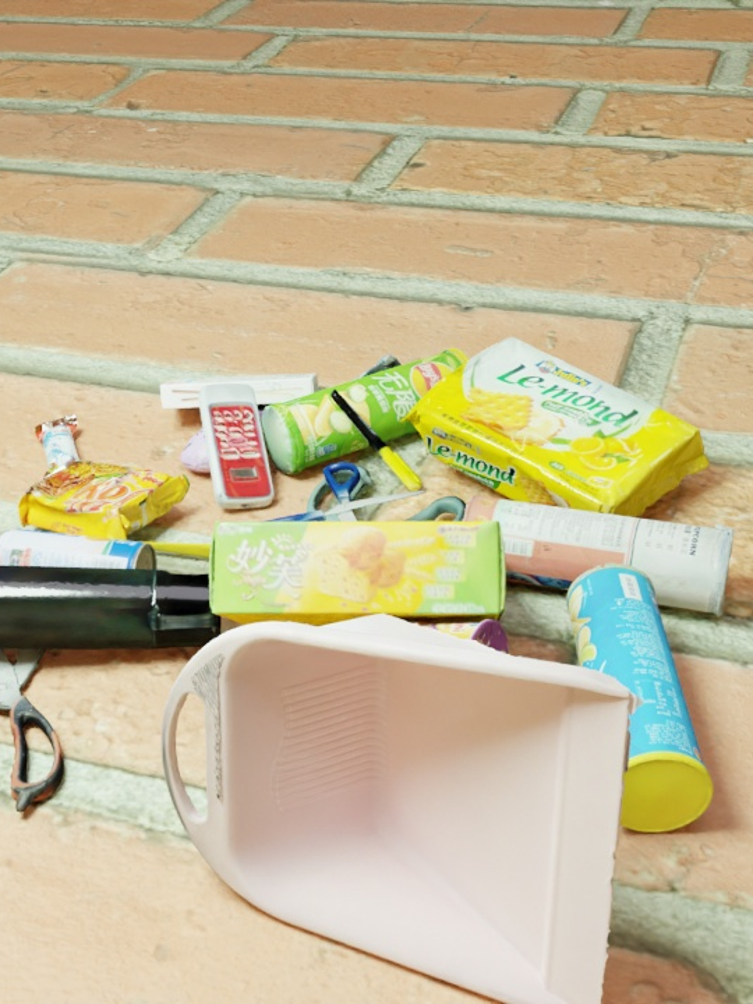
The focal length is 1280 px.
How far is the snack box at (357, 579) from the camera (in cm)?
97.3
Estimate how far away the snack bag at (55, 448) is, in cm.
128.0
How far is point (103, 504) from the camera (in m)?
1.15
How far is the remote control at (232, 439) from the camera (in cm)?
121.7
